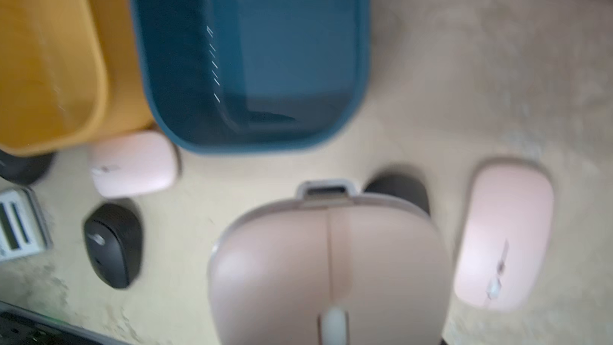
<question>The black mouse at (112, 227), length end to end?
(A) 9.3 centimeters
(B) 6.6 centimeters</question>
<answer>A</answer>
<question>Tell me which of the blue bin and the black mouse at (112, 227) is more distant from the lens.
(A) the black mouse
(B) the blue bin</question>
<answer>A</answer>
